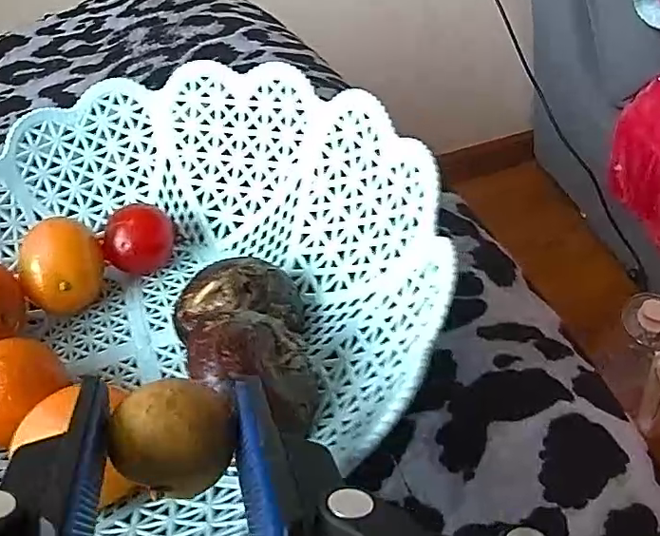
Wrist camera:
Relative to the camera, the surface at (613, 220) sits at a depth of 42.9 in.
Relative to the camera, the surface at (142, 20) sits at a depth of 16.8 in.
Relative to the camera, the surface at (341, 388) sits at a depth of 6.6 in.
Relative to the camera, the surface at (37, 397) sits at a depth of 6.3 in.
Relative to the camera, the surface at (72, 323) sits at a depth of 8.5 in.
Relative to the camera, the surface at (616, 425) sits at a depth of 6.6 in.
